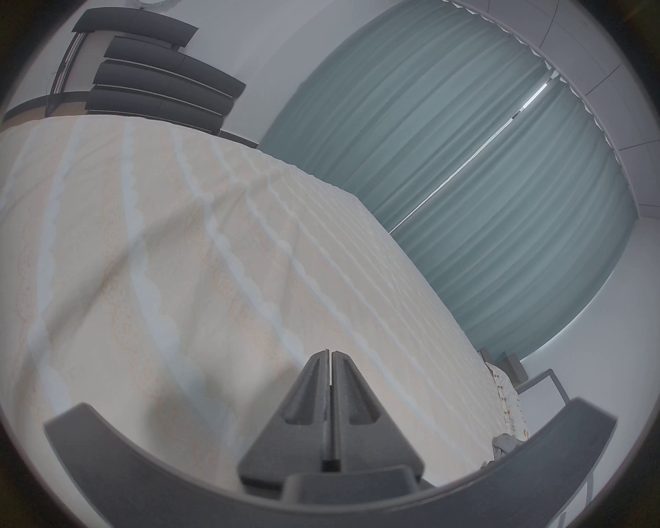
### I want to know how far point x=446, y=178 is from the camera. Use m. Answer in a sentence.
The camera is 1.03 m from point x=446, y=178.

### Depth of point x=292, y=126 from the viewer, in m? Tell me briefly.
Somewhere near 1.44 m.

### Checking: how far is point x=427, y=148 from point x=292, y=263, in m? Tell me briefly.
Roughly 1.38 m.

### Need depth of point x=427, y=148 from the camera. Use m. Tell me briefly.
Looks like 1.03 m.

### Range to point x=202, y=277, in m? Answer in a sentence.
That's 0.11 m.

